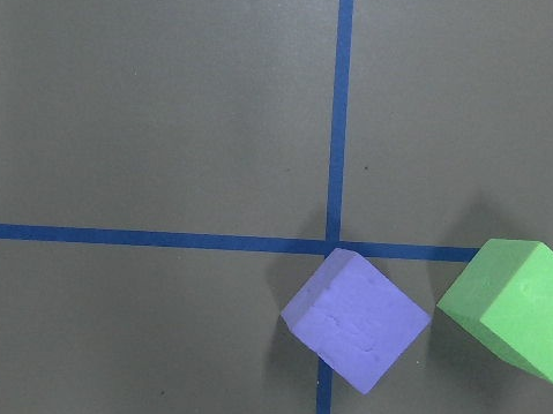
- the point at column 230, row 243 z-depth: 363 millimetres
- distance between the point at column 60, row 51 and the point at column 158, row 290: 176 millimetres
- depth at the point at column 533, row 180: 386 millimetres
